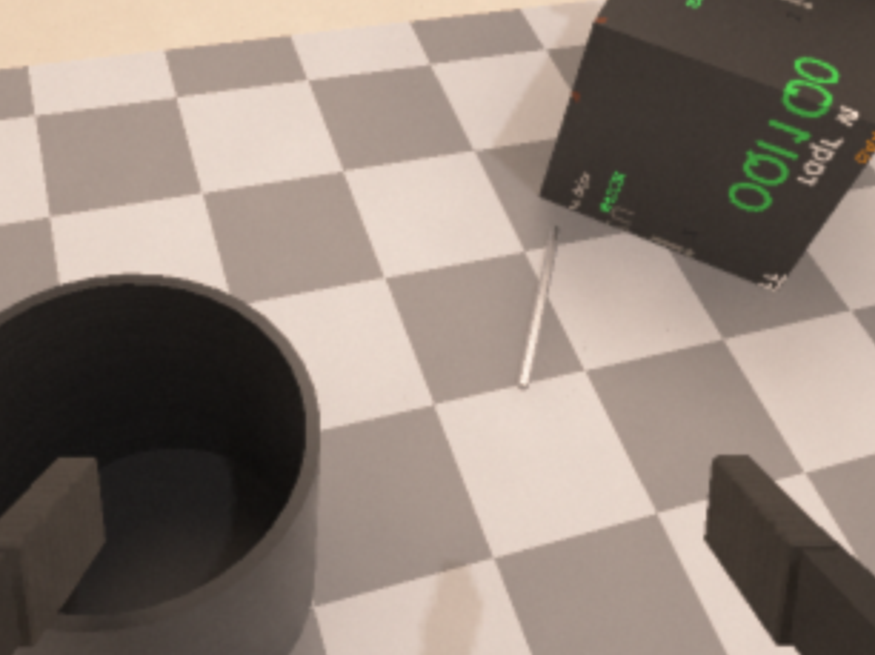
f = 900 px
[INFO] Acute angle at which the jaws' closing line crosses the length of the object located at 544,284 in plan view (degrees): 76
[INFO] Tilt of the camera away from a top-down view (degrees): 37
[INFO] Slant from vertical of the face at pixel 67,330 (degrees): 0
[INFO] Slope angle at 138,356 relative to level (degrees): 90
